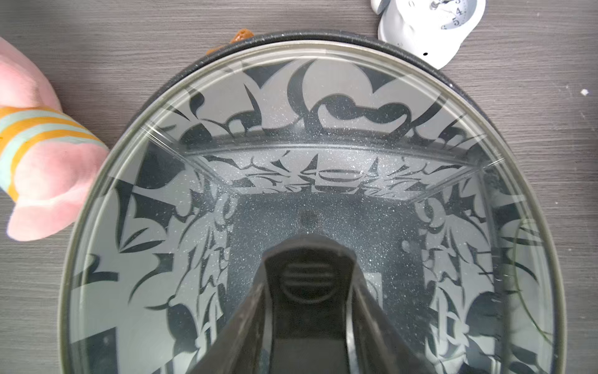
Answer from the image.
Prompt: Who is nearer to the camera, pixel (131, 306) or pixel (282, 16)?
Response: Pixel (131, 306), it seems.

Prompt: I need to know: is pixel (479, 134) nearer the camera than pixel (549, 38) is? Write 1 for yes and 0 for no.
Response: 1

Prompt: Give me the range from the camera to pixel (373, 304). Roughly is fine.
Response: Somewhere near 7 centimetres.

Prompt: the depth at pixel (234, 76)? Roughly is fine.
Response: Close to 12 centimetres.

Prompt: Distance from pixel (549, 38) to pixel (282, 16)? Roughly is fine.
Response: Just about 31 centimetres.

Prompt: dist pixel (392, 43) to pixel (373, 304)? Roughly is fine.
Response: It's about 23 centimetres.

